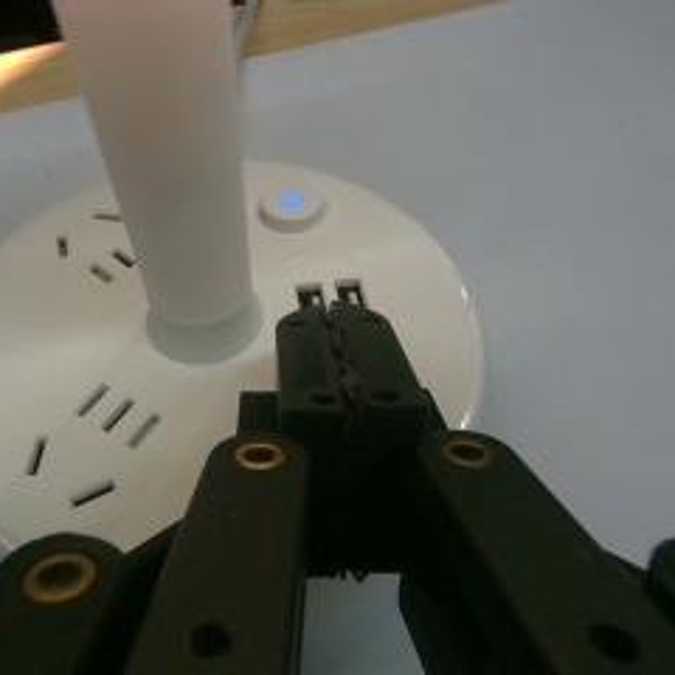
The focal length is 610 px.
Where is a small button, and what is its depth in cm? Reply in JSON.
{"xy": [293, 203], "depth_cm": 14.7}
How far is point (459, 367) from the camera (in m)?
0.119
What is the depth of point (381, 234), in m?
0.143
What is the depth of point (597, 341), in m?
0.158
